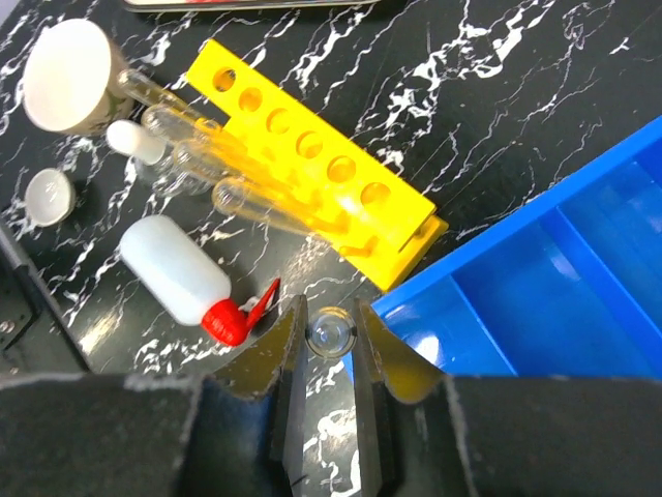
the surface at column 353, row 34 range from camera ... 38.6 cm
farthest of the surface at column 594, row 167 and the surface at column 494, row 201 ... The surface at column 494, row 201
deeper object, the surface at column 181, row 265 vs the surface at column 388, row 448 ... The surface at column 181, row 265
